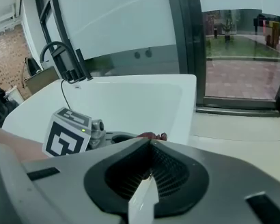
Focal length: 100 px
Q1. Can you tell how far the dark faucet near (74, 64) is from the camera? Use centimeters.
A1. 56.8cm.

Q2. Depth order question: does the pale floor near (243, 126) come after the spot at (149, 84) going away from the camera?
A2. Yes.

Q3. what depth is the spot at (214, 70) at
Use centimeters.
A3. 59.1cm.

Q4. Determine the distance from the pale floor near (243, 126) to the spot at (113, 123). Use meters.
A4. 0.947m.

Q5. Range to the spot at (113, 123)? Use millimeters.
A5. 623mm.

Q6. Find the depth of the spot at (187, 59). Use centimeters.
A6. 60.2cm.

